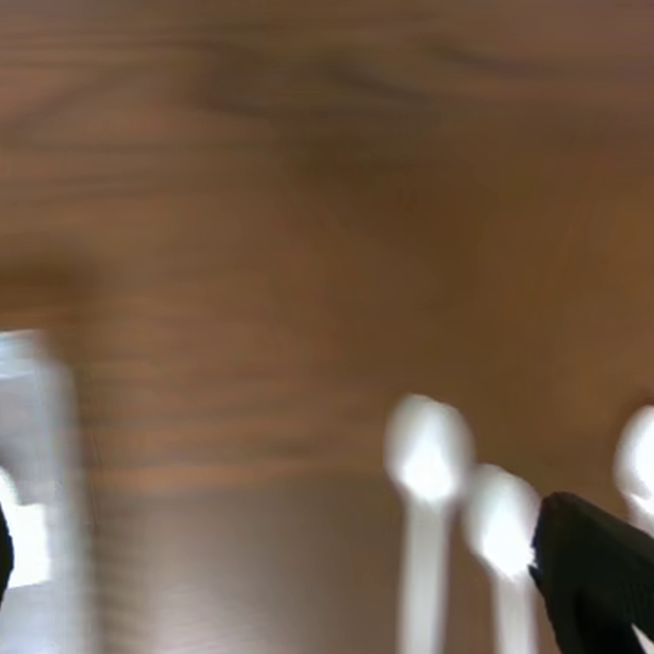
- For the white spoon seen at [430, 443] to switch to the other side of the gripper, must it move left or right in the camera's view? Answer in JSON.
- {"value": "left"}
- Imagine arms parked at each side of the frame. Which arm, right or left, would need to stretch more to reach the white spoon seen at [430, 443]? Answer in JSON.
- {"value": "left"}
